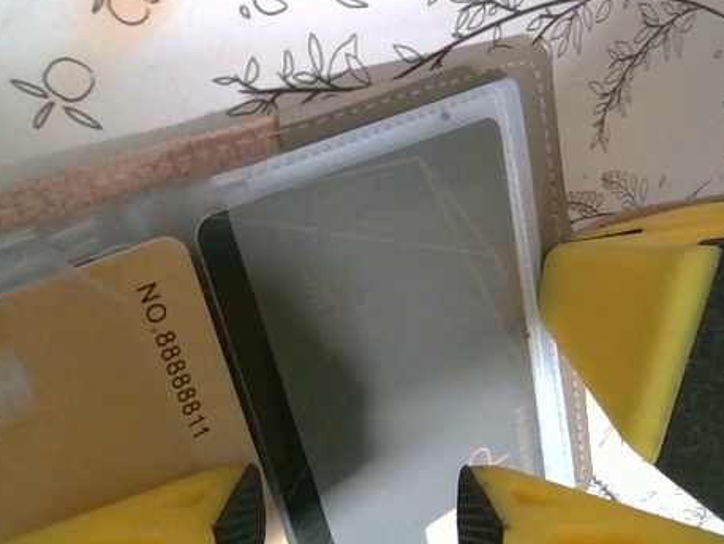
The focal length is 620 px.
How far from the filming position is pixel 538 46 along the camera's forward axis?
120 mm

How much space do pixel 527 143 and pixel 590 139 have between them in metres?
0.020

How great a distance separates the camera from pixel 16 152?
0.255 feet

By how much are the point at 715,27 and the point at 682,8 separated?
0.047 feet

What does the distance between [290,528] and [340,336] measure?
1.32 inches

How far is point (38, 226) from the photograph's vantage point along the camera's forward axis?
80 millimetres

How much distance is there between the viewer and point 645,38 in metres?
0.135

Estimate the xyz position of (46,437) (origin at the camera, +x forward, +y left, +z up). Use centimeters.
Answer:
(7.7, 4.0, -2.1)

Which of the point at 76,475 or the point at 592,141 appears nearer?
the point at 76,475

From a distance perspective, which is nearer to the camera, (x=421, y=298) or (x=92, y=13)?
(x=92, y=13)

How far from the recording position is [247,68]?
3.59 inches

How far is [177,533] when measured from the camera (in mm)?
69

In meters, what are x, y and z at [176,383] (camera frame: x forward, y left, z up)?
(0.085, 0.026, -0.015)

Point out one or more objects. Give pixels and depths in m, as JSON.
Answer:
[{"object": "card holder", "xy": [541, 95], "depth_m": 0.122}, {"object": "gold card", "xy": [45, 394], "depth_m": 0.076}, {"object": "dark card", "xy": [375, 317], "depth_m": 0.102}]

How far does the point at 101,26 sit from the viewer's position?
0.080 m

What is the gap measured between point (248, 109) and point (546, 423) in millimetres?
90

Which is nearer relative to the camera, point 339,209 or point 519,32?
point 339,209

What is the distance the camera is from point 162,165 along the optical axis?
3.44 inches
